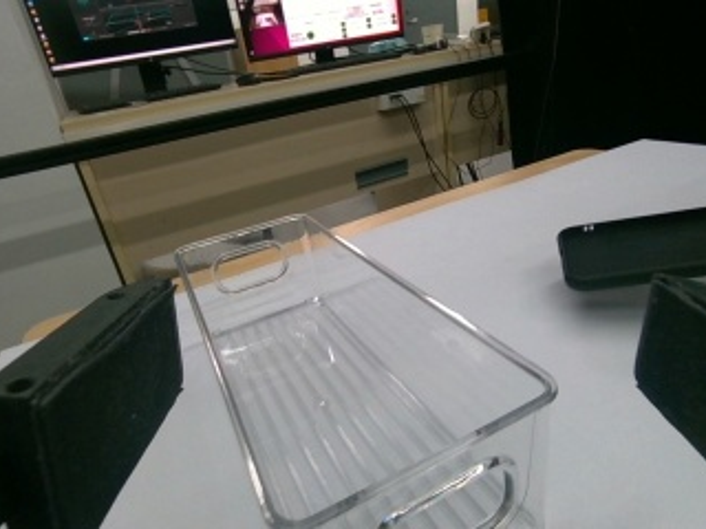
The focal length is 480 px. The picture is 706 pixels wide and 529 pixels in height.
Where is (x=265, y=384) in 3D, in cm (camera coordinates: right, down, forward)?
(-5.4, 7.4, 29.6)

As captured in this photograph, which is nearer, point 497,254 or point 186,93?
point 497,254

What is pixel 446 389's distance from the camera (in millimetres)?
226

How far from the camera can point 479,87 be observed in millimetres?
1795

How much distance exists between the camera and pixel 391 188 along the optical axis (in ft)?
6.59

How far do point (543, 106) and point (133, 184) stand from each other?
1265 millimetres

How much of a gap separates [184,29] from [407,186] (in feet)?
3.24

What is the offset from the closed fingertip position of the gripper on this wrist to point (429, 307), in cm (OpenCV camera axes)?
(2.4, 1.2, 10.2)

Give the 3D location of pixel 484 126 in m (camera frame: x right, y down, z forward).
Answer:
(0.512, -0.539, 1.860)

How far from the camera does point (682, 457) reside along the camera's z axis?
20.5 cm

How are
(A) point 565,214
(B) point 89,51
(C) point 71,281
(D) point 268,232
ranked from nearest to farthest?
(D) point 268,232 < (A) point 565,214 < (C) point 71,281 < (B) point 89,51

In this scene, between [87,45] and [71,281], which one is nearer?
[71,281]

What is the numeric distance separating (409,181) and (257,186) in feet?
2.18

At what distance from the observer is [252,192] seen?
152.8cm

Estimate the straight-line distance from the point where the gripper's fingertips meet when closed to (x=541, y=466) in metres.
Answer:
0.09

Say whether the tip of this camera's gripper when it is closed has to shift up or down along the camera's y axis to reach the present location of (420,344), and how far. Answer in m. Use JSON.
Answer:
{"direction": "down", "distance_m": 0.033}

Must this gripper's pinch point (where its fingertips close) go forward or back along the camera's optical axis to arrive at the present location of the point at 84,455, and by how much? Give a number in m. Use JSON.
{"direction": "back", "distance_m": 0.049}

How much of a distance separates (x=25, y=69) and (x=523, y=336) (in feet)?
4.34

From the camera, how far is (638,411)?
0.762ft

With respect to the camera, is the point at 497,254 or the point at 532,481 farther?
the point at 497,254

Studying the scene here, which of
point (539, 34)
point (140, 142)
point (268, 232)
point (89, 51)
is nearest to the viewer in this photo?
point (268, 232)

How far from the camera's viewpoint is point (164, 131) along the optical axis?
1.06 metres

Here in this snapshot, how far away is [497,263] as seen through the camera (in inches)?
15.90

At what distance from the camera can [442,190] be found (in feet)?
6.12

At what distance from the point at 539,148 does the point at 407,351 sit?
1476 millimetres

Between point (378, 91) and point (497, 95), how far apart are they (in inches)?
30.60

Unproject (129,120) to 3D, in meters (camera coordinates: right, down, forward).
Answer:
(-0.603, -0.389, 1.284)
